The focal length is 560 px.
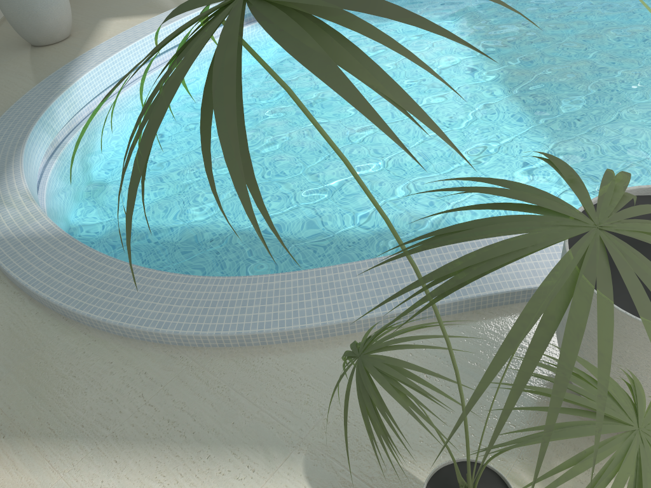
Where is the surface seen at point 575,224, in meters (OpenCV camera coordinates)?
(0.28, -0.02, 0.64)

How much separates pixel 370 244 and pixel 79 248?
1.55 meters

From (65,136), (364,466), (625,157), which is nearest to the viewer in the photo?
(364,466)

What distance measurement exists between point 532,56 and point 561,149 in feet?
4.77

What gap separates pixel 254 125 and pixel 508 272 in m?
2.61

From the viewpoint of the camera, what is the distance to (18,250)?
2.95 meters

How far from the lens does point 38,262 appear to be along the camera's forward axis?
112 inches

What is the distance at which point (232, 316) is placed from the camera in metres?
2.41

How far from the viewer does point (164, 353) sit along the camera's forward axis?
240 centimetres

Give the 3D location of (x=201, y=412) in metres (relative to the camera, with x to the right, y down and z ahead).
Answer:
(-0.47, 0.65, 2.16)

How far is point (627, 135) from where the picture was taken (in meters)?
3.68

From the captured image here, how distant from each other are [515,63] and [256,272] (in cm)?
300

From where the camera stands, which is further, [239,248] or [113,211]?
[113,211]

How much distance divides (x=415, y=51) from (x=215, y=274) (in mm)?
3081

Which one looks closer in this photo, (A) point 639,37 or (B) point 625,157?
(B) point 625,157

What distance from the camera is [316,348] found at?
2325 mm

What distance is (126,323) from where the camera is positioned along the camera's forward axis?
2.45 metres

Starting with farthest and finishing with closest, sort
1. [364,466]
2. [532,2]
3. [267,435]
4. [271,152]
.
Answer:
[532,2], [271,152], [267,435], [364,466]

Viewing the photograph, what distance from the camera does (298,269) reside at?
3085 millimetres

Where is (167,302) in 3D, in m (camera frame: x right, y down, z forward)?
(-0.71, 0.26, 2.52)

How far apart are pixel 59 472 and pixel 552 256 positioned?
214 cm

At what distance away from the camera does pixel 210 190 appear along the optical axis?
3.77 metres

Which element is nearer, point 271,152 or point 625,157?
point 625,157
